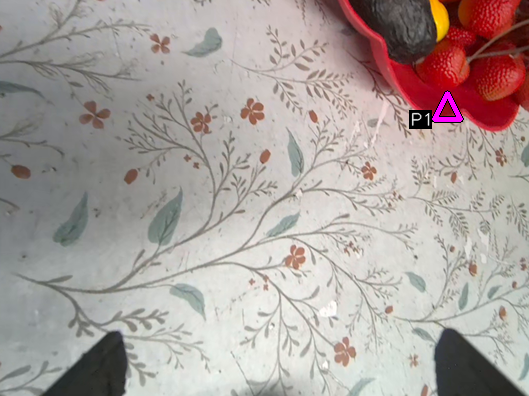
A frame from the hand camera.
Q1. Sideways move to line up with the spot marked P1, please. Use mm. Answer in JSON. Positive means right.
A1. {"right_mm": 130}

